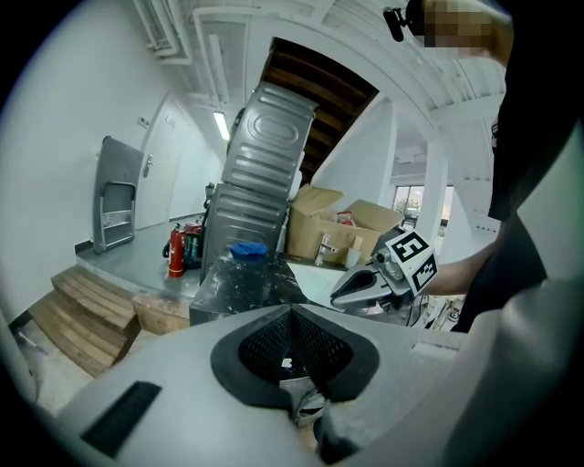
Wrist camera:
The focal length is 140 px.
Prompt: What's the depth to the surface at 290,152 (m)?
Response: 0.890 m

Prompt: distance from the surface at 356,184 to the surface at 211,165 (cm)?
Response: 433.9 cm

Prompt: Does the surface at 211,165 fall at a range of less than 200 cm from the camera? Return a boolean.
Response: false

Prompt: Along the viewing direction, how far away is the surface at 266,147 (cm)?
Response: 83.7 cm

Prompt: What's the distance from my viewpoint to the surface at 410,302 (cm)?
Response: 18.7 cm

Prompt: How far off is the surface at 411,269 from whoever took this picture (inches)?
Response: 6.4 in

